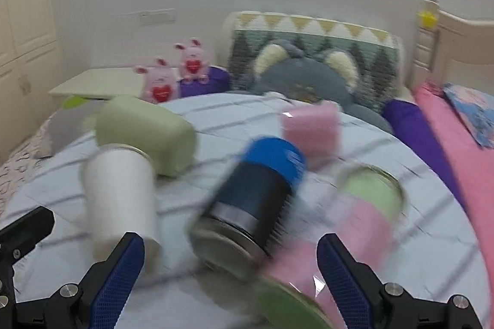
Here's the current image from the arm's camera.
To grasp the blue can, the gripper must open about 5.1 centimeters.
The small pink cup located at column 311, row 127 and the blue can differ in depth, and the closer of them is the blue can.
